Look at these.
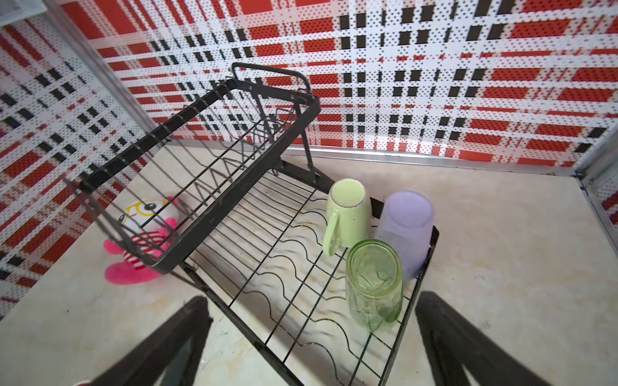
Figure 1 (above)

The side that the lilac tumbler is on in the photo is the right.
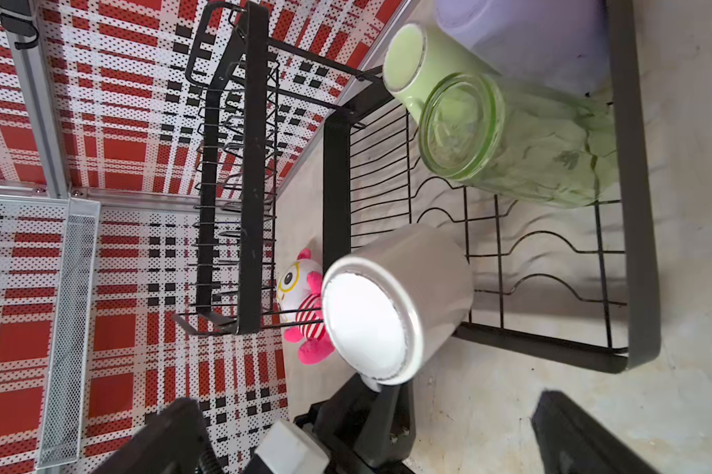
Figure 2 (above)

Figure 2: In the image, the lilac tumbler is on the right.
